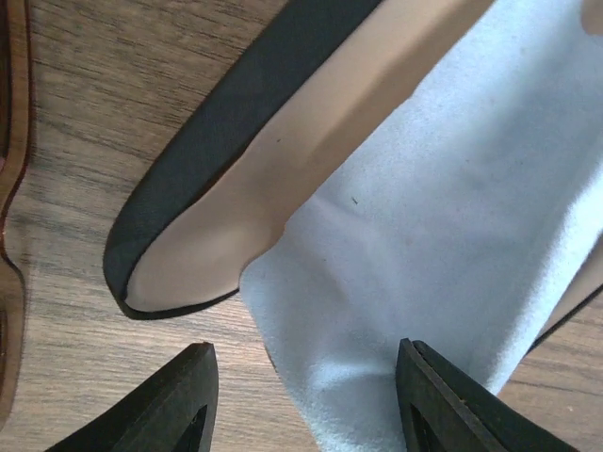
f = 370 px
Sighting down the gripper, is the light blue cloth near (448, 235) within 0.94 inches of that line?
No.
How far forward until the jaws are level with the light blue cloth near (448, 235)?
28 millimeters.
